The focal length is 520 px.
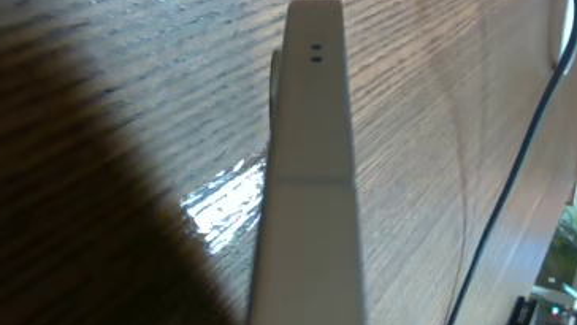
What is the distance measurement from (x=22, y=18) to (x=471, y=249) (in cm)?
28.6

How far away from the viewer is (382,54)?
161 millimetres

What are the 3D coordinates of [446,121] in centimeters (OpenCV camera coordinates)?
(6.8, -1.8, 22.2)

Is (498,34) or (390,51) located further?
(498,34)

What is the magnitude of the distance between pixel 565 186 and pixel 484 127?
1.638 feet

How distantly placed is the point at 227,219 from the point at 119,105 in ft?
0.122

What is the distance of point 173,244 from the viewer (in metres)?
0.100

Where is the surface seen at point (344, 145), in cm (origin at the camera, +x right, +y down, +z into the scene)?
(0.7, -0.2, 6.1)

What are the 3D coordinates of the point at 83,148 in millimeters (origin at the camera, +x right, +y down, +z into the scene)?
(-32, -2, 81)

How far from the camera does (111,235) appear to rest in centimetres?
8.8

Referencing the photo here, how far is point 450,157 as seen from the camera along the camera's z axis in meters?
0.238

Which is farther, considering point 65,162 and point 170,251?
point 170,251

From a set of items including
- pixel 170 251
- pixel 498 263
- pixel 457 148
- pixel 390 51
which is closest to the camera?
pixel 170 251

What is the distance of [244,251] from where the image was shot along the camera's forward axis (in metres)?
0.119

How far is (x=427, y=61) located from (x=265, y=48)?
97 mm

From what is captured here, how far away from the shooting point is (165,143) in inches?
3.73

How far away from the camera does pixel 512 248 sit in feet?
1.414

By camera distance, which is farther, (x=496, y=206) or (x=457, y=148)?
(x=496, y=206)

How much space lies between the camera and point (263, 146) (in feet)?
0.392

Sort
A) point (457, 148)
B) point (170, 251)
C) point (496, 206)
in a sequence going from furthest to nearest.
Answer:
point (496, 206) → point (457, 148) → point (170, 251)

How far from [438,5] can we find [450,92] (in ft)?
0.142

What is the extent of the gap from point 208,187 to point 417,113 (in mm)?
111

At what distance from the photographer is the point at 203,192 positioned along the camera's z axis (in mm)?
105
